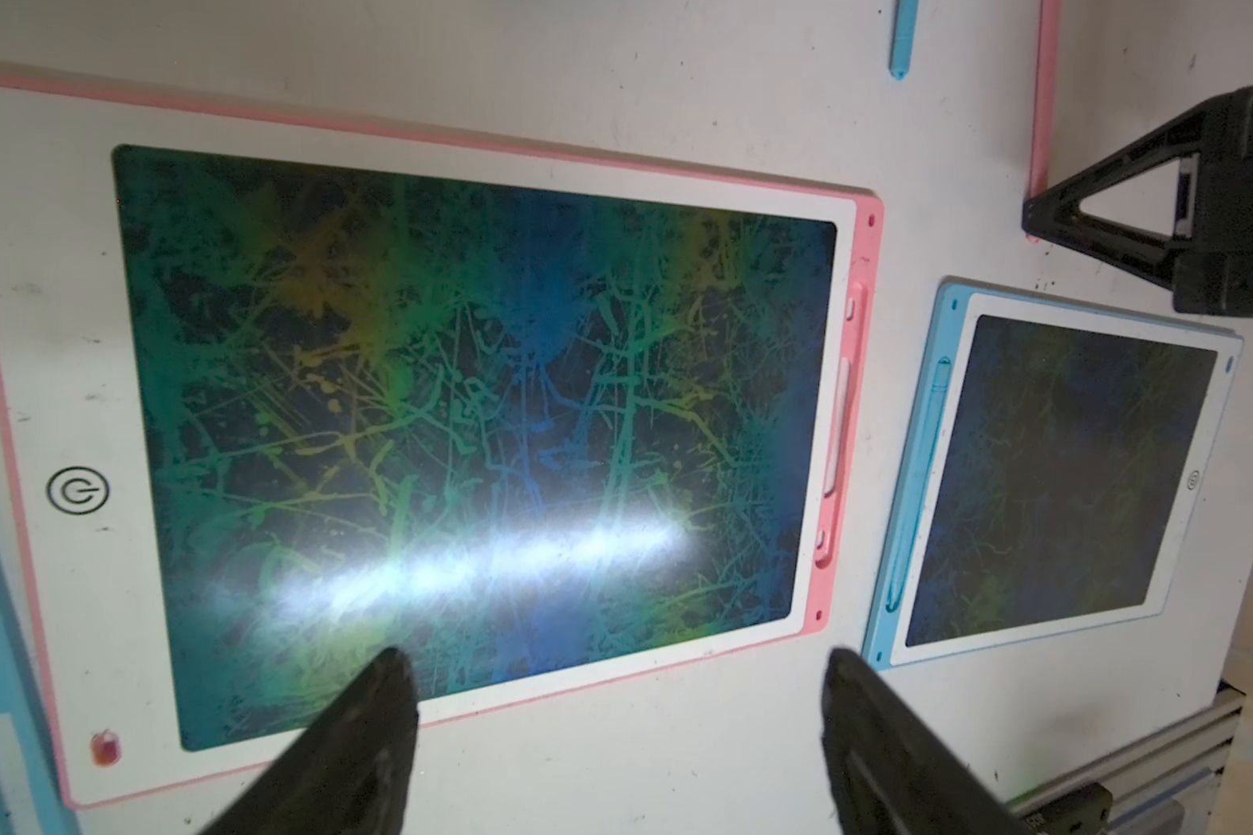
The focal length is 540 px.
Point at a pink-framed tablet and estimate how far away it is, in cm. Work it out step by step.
Pixel: (439, 395)
Endpoints: (3, 444), (869, 299)
Size in pixels = √((869 - 3)² + (444 - 299)²) = 878 px
Actual size ≈ 29.0 cm
Depth = focal length · actual size / size in pixels = 540 · 29.0 / 878 = 17.8 cm
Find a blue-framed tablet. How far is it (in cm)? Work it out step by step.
Pixel: (1065, 399)
Endpoints: (1022, 640), (1091, 309)
Size in pixels = √((1091 - 1022)² + (640 - 309)²) = 338 px
Actual size ≈ 18.9 cm
Depth = focal length · actual size / size in pixels = 540 · 18.9 / 338 = 30.2 cm
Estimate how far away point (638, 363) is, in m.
0.200
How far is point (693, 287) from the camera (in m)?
0.202
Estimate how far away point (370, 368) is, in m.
0.166
